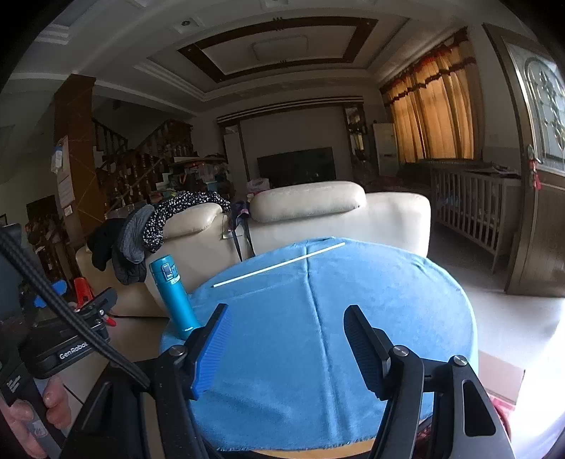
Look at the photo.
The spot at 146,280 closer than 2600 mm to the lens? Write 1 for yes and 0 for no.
1
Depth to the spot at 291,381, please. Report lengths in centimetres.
33.9 cm
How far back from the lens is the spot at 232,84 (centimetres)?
345.2 cm
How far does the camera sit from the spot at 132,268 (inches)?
43.3 in
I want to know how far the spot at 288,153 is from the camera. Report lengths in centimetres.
444.3 cm
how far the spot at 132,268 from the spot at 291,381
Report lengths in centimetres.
120.7 cm
